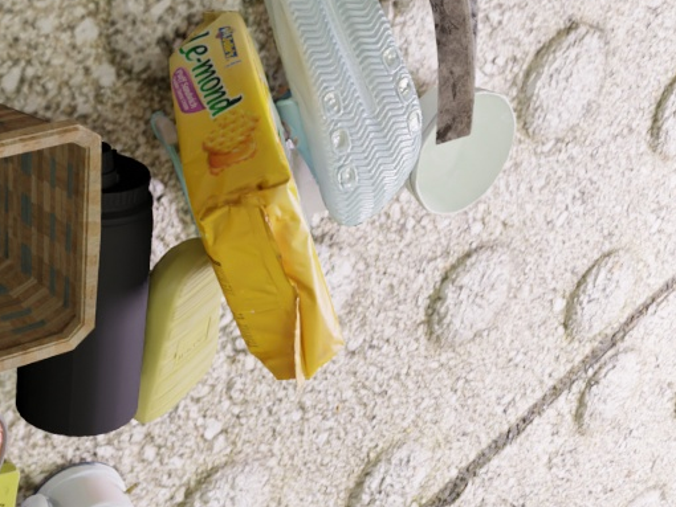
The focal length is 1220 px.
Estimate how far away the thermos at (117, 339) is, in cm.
81.7
